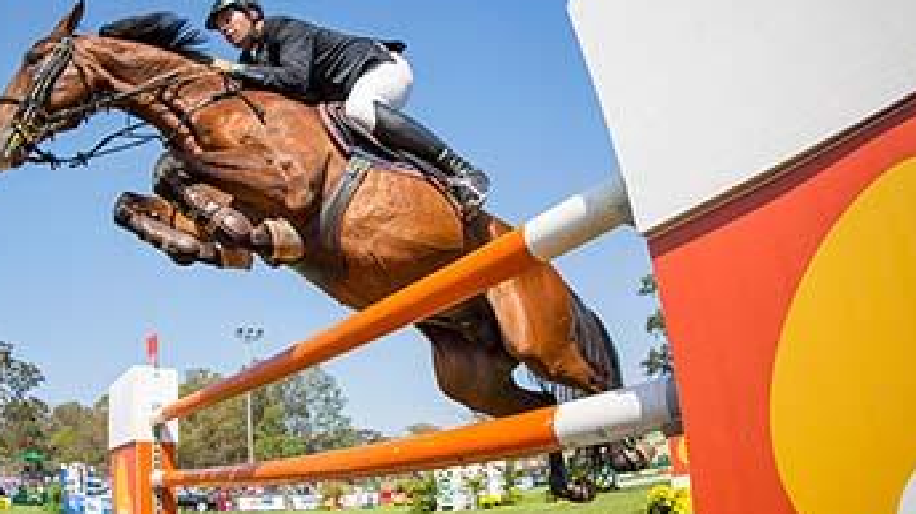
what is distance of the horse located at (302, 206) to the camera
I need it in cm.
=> Approximately 328.1 cm
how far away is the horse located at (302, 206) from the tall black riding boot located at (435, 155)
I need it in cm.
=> Approximately 49.9 cm
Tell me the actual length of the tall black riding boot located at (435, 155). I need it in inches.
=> Approximately 18.9 in
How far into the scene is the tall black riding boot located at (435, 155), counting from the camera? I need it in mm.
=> Approximately 3452 mm
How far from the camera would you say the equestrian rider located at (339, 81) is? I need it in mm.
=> Approximately 3643 mm
